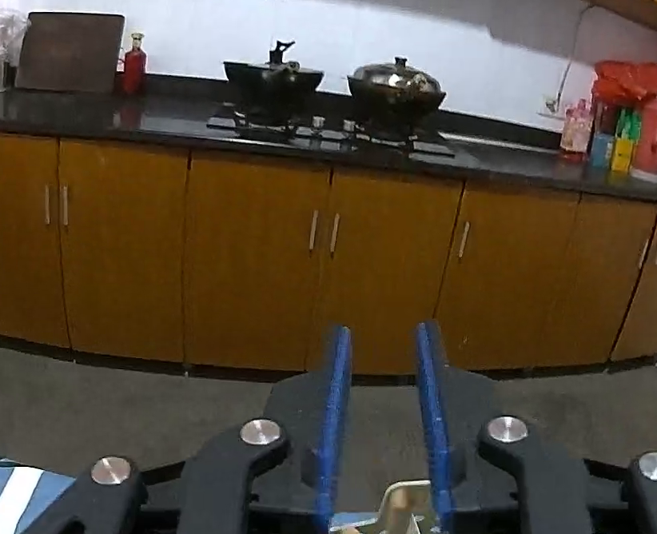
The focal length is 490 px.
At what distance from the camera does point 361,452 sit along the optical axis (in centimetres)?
132.6

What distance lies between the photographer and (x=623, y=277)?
1583 millimetres

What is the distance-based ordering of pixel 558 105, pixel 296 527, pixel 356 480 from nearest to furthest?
pixel 296 527, pixel 356 480, pixel 558 105

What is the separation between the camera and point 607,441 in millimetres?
1403

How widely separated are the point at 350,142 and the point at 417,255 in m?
0.383

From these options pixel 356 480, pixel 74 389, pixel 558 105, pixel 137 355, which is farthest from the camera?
pixel 558 105

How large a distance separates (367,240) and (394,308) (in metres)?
0.249

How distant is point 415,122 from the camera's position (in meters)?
1.533

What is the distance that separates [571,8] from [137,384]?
2.198 m

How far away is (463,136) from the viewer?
6.109ft

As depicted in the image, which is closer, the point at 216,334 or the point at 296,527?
the point at 296,527

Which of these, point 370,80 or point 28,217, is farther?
point 370,80

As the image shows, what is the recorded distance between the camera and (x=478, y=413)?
88 mm

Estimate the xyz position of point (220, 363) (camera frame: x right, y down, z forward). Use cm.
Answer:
(-34.6, 30.8, 152.5)

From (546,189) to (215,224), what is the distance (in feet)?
3.244

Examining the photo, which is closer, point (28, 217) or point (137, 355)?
point (28, 217)

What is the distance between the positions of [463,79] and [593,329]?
3.621 ft

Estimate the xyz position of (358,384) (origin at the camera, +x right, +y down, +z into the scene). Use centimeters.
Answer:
(9.5, 39.4, 162.5)

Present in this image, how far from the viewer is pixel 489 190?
138.1 centimetres

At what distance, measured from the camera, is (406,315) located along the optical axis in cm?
152.0

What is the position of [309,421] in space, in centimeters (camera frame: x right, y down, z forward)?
(-0.4, 2.9, 9.0)

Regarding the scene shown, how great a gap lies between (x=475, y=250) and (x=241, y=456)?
145.5 cm

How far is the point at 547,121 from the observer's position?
1891 millimetres
